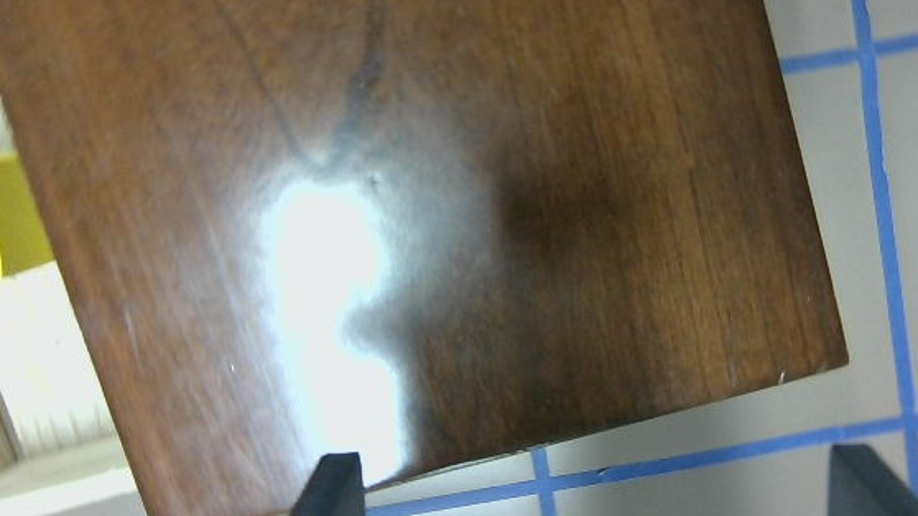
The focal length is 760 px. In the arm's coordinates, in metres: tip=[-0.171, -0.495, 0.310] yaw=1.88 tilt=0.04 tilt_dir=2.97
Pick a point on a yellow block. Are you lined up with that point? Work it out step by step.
Yellow block: at (20, 242)
Going straight down, the gripper lands at: (562, 325)
Offset right in the picture ≈ -0.222 m
Offset up in the picture ≈ 0.029 m
Picture right, in the arm's axes = (cos(yaw), sin(yaw)) = (cos(1.88), sin(1.88)) = (-0.304, 0.953)
Picture up, in the arm's axes = (-sin(yaw), cos(yaw)) = (-0.953, -0.304)
Move = offset right × picture right + offset up × picture up = -0.222 × (-0.304, 0.953) + 0.029 × (-0.953, -0.304) = (0.040, -0.220) m
Goal = tip + move = (-0.171, -0.495) + (0.040, -0.220) = (-0.131, -0.715) m
Distance to move = √(0.040² + (-0.220)²) = 0.224 m
Lined up (within 0.02 m)? 0.224 ≥ 0.02, so no
